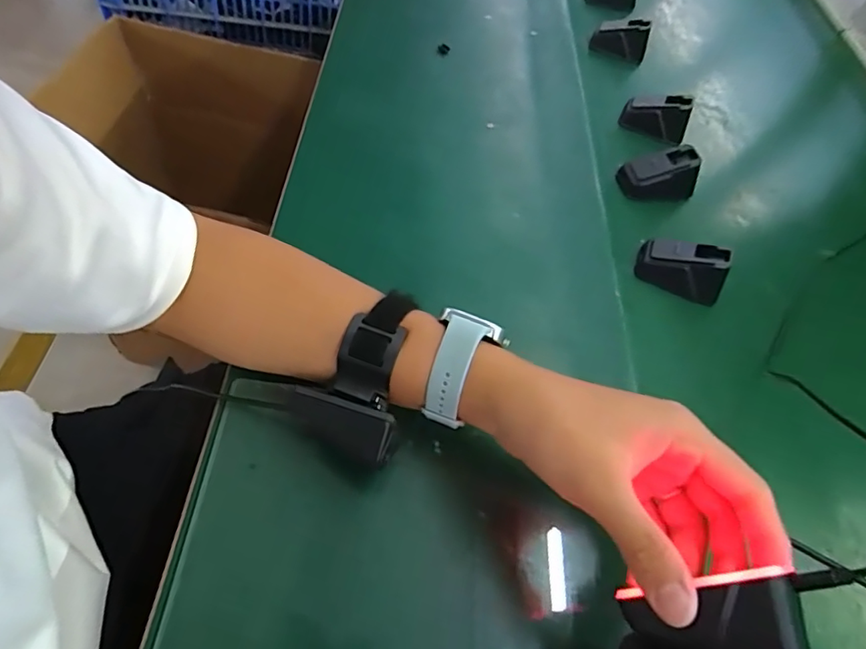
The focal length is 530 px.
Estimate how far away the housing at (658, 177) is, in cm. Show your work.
Endpoints: (616, 183), (701, 161)
Real size ≈ 8.4 cm
Size in pixels = √((701 − 616)² + (183 − 161)²) = 88 px
Distance from the camera = focal length × real size / size in pixels = 530 × 8.4 / 88 = 50.6 cm
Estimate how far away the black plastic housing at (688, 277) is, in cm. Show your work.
Endpoints: (636, 254), (726, 279)
Real size ≈ 7.8 cm
Size in pixels = √((726 − 636)² + (279 − 254)²) = 93 px
Distance from the camera = focal length × real size / size in pixels = 530 × 7.8 / 93 = 44.5 cm
